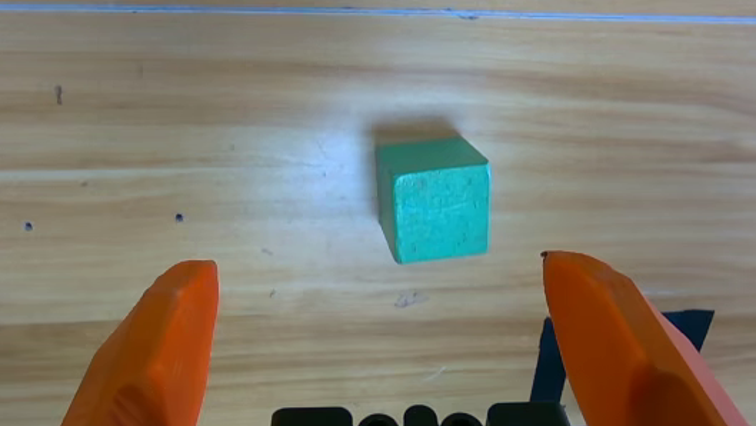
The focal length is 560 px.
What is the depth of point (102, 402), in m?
0.088
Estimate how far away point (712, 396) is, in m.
0.087
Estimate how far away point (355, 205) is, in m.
0.267
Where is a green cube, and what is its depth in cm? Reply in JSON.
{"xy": [432, 183], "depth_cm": 22.2}
